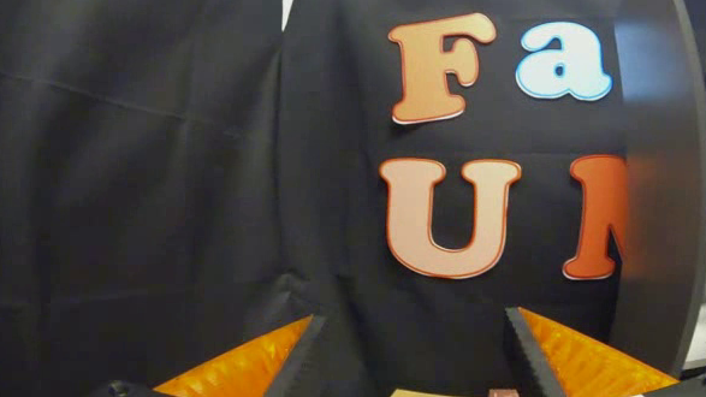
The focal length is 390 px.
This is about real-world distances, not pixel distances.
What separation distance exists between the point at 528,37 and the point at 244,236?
851 millimetres

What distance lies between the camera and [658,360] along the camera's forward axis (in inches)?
13.35

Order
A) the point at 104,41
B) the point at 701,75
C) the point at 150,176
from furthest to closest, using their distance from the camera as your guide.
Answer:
the point at 150,176
the point at 104,41
the point at 701,75

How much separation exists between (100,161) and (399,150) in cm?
64.6

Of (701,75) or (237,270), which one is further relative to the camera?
(237,270)

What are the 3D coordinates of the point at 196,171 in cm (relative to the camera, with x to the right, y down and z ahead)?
(-32.2, -5.2, 74.3)

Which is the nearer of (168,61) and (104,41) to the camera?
(104,41)

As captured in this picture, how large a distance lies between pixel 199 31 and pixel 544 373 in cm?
85.8

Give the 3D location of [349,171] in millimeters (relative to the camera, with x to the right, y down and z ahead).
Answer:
(-10, -75, 954)

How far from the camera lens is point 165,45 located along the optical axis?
0.640 m

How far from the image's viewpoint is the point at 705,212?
0.276 meters

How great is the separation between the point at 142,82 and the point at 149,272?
0.391 m

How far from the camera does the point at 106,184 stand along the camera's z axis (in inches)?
22.15

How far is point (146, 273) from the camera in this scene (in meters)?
0.631

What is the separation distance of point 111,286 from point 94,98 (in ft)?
1.174

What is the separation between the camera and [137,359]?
23.12 inches

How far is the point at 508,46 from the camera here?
2.580ft

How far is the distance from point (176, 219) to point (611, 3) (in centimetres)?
114.4

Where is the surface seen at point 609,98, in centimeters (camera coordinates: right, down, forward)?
(55.4, -23.4, 67.2)

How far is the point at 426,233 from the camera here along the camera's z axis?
2.812ft

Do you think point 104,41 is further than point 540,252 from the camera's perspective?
No

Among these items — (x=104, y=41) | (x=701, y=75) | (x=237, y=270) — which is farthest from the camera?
(x=237, y=270)

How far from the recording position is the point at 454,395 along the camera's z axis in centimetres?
85.6
